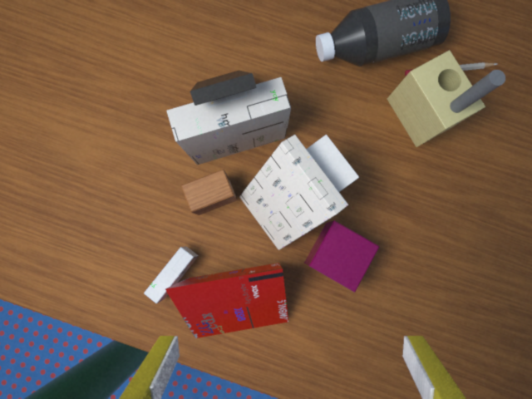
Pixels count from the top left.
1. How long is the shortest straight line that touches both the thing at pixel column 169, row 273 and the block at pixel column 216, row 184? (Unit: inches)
1.6 inches
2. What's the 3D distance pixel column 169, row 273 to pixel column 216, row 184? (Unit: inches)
4.4 inches
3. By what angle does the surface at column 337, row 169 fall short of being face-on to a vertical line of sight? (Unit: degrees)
0 deg
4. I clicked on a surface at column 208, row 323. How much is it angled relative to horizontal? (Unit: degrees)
54 deg
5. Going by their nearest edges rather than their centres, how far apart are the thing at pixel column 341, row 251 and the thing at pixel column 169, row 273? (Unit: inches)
5.0 inches
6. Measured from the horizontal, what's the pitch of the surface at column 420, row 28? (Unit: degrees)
38 deg
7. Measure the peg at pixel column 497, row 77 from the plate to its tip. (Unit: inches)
2.7 inches
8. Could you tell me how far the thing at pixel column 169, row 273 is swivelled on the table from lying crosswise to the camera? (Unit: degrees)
52 deg
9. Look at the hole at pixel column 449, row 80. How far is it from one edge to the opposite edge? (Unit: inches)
1.0 inches
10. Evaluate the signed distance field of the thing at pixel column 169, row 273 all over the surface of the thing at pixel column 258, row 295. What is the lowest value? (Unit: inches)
0.2 inches
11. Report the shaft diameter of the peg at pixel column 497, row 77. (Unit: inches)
0.6 inches
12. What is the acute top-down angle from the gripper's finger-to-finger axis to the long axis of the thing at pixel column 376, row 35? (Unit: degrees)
16 deg
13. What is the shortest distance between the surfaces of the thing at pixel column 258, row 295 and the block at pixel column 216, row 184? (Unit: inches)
2.8 inches
